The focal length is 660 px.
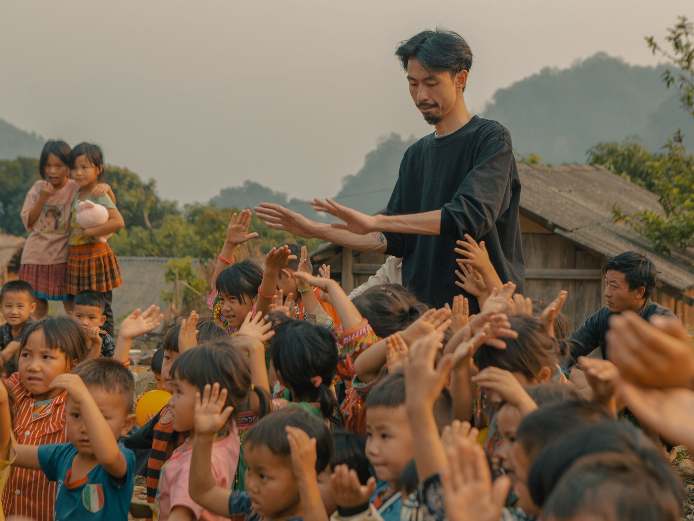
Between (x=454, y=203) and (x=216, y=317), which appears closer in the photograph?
(x=454, y=203)

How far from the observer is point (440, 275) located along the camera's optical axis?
10.6 feet

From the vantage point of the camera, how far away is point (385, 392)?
2034 millimetres

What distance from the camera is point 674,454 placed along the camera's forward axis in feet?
14.2

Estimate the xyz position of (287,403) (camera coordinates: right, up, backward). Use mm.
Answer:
(-239, -572, -2648)

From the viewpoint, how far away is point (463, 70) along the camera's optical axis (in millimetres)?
3108

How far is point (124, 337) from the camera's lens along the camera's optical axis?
319cm

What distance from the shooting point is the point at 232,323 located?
4027 mm

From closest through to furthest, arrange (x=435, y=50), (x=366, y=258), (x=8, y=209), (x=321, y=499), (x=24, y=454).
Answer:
1. (x=321, y=499)
2. (x=24, y=454)
3. (x=435, y=50)
4. (x=366, y=258)
5. (x=8, y=209)

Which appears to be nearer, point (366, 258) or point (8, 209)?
point (366, 258)

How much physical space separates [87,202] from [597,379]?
376 cm

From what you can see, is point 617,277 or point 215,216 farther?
point 215,216

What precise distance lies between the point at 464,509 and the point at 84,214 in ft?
12.6

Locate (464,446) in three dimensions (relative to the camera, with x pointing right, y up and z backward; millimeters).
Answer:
(254, -403, -1425)

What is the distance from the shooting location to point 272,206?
10.4 ft

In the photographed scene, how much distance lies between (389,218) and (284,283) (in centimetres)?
145

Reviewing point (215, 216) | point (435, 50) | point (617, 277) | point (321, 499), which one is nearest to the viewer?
point (321, 499)

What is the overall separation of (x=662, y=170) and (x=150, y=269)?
2083 cm

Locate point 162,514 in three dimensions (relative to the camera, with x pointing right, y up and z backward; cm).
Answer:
(-64, -87, -229)

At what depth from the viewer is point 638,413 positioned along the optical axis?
119 centimetres

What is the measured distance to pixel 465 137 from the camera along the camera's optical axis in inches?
123

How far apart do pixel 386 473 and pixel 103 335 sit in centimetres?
279

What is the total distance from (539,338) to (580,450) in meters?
0.97
